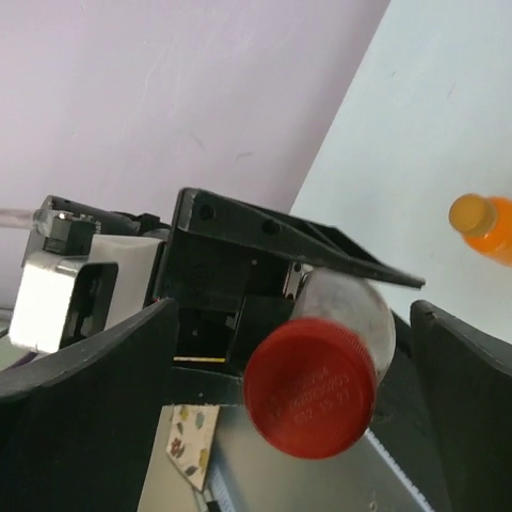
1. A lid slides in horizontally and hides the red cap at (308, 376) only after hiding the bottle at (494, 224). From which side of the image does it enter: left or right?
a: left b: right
b: right
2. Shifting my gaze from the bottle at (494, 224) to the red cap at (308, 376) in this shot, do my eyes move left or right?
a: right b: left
b: left
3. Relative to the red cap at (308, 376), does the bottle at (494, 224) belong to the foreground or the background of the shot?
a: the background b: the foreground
a: the background
